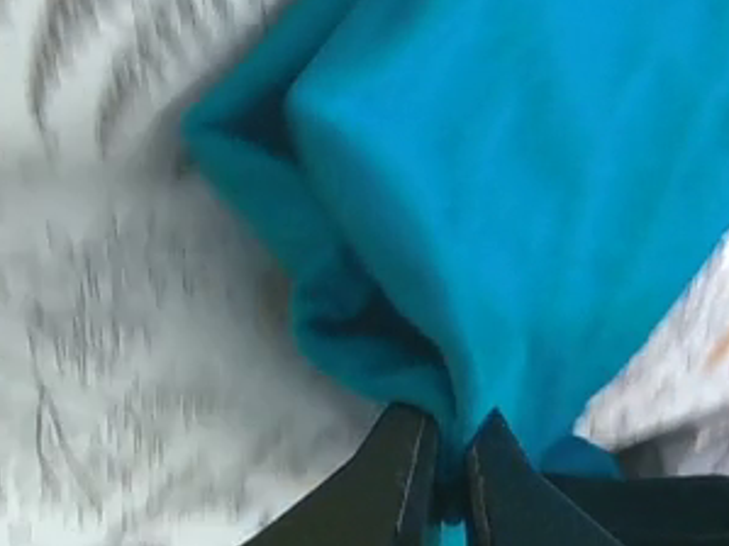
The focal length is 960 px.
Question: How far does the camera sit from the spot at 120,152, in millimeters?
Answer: 152

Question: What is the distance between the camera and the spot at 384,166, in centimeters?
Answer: 16.6

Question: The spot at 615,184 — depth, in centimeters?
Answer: 25.7

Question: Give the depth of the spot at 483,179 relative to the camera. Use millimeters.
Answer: 201

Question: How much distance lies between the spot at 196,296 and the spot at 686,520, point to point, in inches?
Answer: 8.5

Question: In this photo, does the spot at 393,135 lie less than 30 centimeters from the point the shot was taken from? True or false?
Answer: True.

